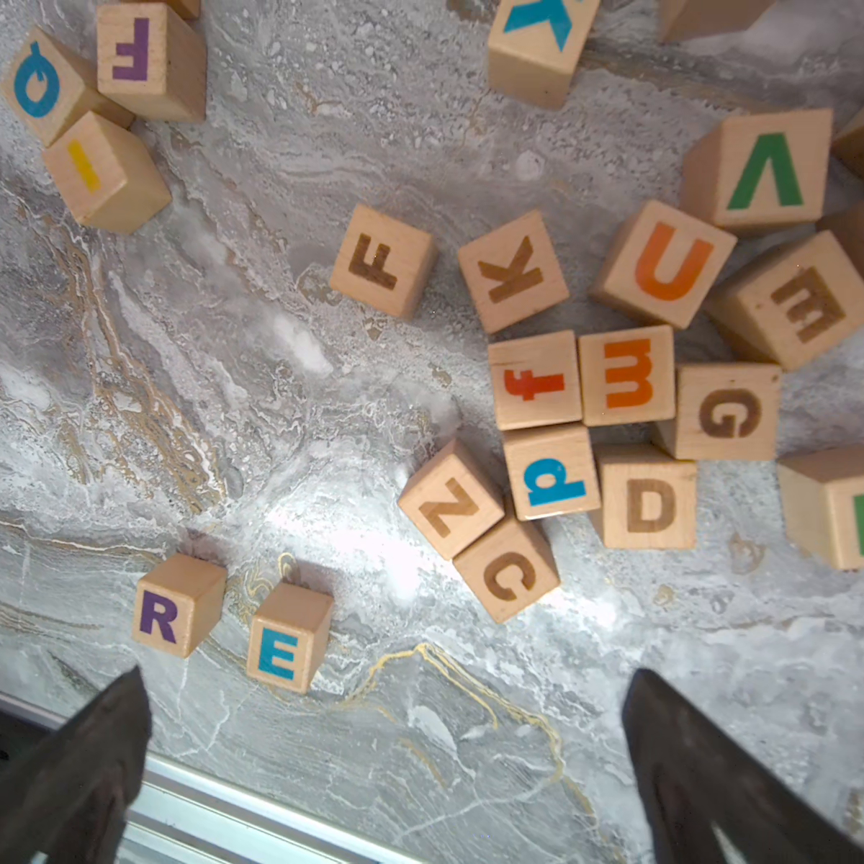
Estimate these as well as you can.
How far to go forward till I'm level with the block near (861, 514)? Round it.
7 cm
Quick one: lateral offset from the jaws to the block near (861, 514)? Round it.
16 cm right
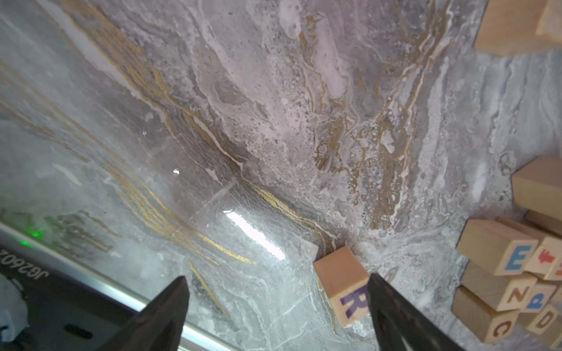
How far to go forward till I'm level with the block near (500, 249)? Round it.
4 cm
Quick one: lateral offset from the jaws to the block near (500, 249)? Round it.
17 cm right
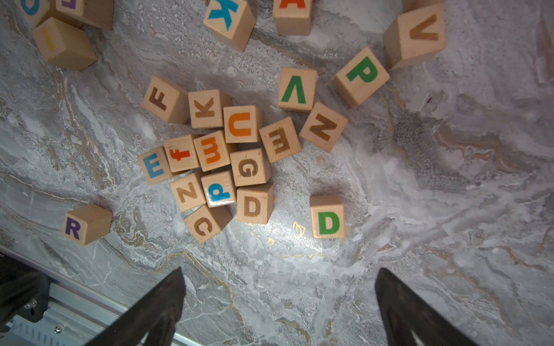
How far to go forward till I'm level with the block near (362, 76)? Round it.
10 cm
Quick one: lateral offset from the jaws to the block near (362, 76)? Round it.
7 cm right
